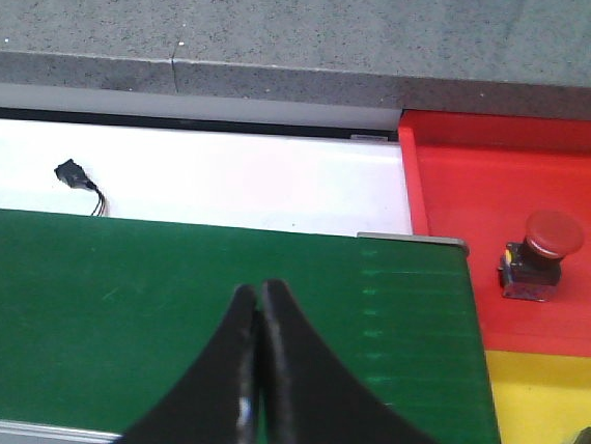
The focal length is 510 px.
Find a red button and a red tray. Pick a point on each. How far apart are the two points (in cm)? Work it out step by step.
Red button: pixel (555, 236), depth ~ 35.8 cm
Red tray: pixel (481, 171), depth ~ 49.5 cm
Gap in the image plane ~ 4.9 cm
Depth gap = 49.5 - 35.8 = 13.7 cm
Straight-line distance = sqrt(gap in the image plane**2 + depth gap**2) = sqrt(4.9**2 + 13.7**2) = 14.5 cm
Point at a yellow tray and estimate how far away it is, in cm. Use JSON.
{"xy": [541, 391], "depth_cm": 35.8}
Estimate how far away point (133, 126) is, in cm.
55.0
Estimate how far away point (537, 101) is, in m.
0.452
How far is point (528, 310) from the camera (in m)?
0.398
